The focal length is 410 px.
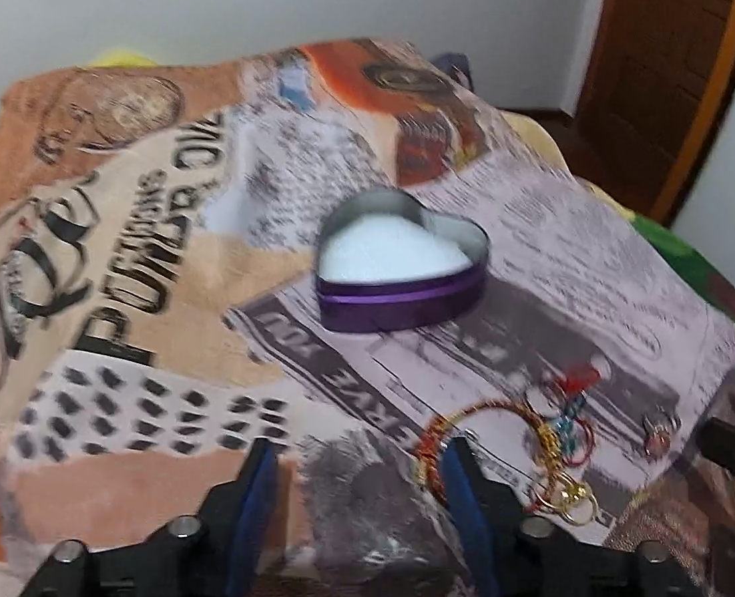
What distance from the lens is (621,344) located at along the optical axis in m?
0.201

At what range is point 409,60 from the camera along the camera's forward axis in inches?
26.17

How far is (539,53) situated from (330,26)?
1082 millimetres

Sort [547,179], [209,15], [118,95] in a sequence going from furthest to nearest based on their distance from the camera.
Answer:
1. [209,15]
2. [118,95]
3. [547,179]

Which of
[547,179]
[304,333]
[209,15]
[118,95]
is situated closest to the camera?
[304,333]

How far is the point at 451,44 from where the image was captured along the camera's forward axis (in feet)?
4.786

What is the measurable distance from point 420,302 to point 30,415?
0.627 feet

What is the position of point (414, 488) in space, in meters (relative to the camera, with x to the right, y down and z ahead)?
(0.018, 0.071, 0.143)

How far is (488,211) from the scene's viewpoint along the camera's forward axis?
30.1 cm

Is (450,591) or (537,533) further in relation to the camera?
(450,591)

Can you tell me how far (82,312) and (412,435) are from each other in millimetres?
196

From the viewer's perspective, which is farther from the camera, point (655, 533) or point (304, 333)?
point (304, 333)

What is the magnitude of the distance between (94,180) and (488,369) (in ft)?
1.083

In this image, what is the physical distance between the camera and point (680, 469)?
142mm

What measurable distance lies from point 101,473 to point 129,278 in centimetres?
10.7

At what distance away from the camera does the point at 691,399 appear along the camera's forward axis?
17.2 centimetres

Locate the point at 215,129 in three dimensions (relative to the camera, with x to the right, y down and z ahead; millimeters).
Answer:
(-137, -159, 339)

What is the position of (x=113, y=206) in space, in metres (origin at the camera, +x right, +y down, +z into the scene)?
(-0.201, -0.079, 0.279)

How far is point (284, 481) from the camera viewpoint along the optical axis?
0.127 m

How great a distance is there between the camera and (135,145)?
1.009ft

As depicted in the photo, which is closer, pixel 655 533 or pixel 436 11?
pixel 655 533

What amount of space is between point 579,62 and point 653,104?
0.501 m

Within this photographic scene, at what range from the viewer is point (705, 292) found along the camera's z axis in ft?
0.823
